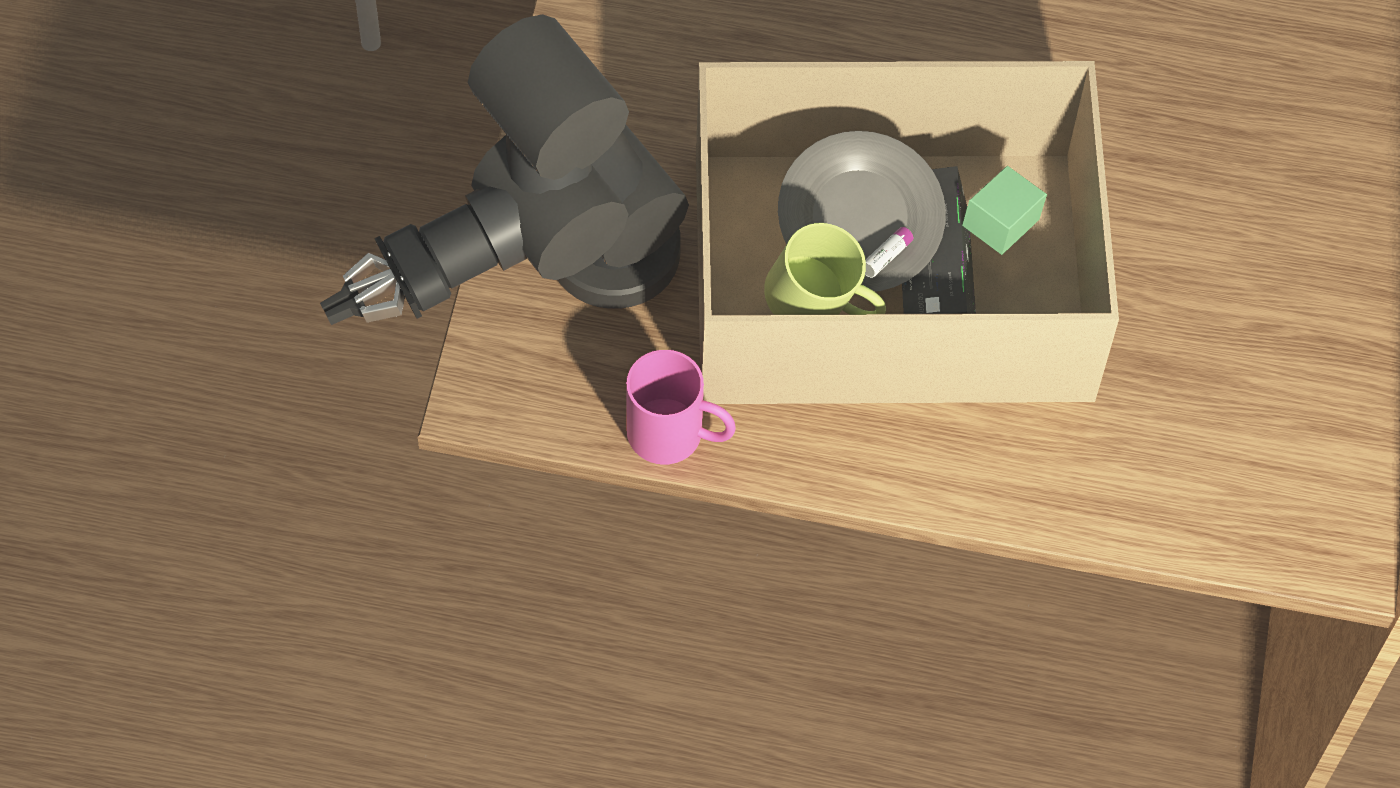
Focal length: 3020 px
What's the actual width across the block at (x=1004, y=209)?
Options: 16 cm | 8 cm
8 cm

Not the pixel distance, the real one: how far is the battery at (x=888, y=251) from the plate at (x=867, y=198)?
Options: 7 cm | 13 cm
7 cm

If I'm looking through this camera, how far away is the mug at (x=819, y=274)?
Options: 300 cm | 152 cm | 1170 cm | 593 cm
300 cm

